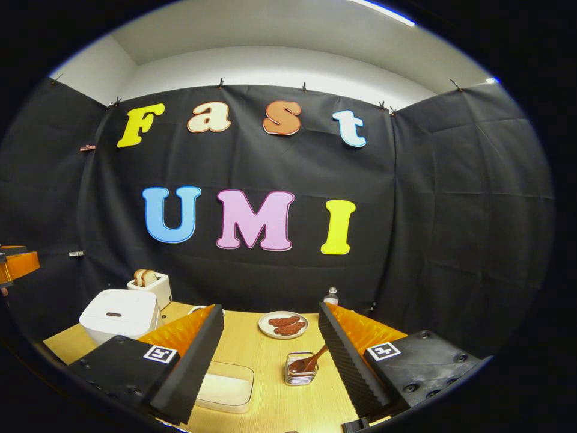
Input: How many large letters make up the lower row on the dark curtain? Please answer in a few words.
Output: Three letters.
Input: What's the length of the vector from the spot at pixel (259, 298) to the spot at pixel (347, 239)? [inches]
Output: 21.9 in
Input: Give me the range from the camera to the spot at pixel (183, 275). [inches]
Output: 32.3 in
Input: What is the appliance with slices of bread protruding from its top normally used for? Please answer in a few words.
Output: Toasting bread.
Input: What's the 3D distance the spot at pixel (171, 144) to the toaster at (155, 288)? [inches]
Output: 31.3 in
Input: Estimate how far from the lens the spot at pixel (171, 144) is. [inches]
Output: 31.5 in
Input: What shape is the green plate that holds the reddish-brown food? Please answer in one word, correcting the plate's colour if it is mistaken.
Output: White
